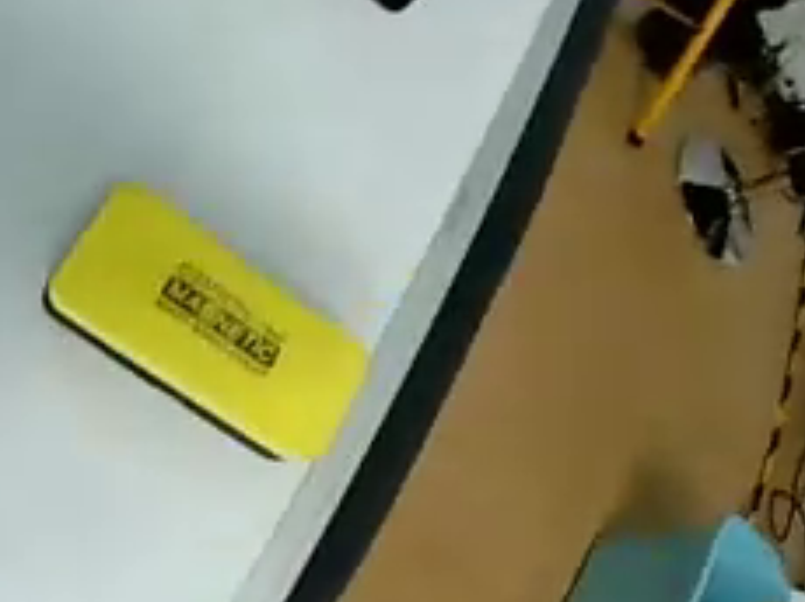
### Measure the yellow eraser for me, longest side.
roughly 11.0 cm

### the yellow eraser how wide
roughly 5.1 cm

